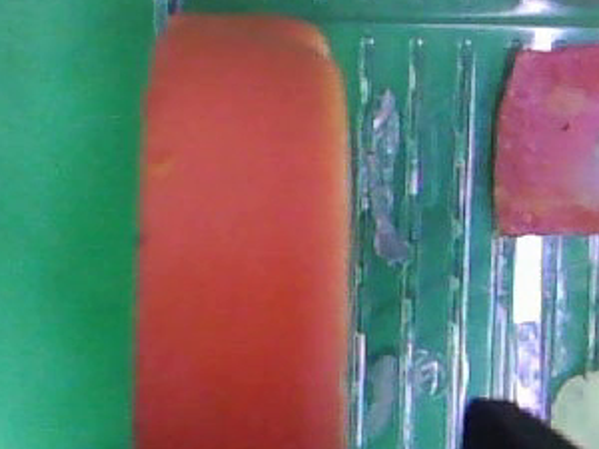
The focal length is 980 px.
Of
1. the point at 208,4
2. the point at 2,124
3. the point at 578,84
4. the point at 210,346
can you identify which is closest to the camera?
the point at 210,346

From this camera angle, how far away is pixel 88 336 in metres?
0.21

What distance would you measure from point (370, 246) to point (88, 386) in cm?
7.1

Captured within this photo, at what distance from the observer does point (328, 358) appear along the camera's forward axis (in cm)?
9.1

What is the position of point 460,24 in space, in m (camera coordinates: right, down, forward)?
(0.035, -0.044, 0.226)

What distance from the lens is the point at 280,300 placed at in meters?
0.09

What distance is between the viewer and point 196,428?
8.8 centimetres

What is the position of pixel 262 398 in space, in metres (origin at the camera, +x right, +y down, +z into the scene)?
(-0.003, 0.016, 0.089)

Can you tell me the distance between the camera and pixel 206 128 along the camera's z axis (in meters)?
0.09

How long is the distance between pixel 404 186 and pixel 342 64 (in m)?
0.03

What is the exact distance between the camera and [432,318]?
23.3cm

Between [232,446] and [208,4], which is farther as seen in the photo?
[208,4]

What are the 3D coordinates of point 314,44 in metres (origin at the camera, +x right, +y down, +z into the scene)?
(0.002, -0.019, 0.103)

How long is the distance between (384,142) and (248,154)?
0.449 ft

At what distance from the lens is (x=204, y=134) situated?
0.09 m

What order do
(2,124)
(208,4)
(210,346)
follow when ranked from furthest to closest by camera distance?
1. (2,124)
2. (208,4)
3. (210,346)

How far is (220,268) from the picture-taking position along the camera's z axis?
88 mm

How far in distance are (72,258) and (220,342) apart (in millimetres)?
131

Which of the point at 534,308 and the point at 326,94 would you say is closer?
the point at 326,94

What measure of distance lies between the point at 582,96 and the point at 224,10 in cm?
9.0

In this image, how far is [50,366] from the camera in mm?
214
